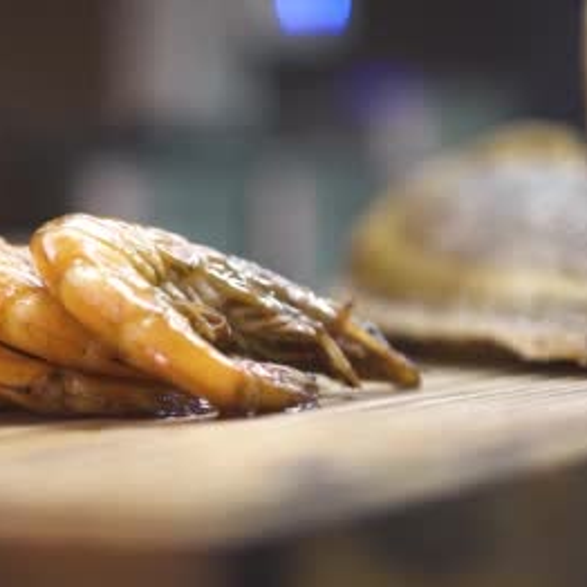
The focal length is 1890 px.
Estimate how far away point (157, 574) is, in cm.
32.0
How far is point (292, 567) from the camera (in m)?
0.321
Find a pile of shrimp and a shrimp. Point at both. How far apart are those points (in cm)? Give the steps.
Pile of shrimp: at (88, 330), depth ≈ 44.5 cm
Shrimp: at (205, 317), depth ≈ 45.1 cm
Offset in the image plane ≈ 2.8 cm
Depth offset = 45.1 − 44.5 = 0.6 cm
Distance = √(offset in the image plane² + depth offset²) = √(2.8² + 0.6²) = 2.9 cm
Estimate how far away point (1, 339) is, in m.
0.454
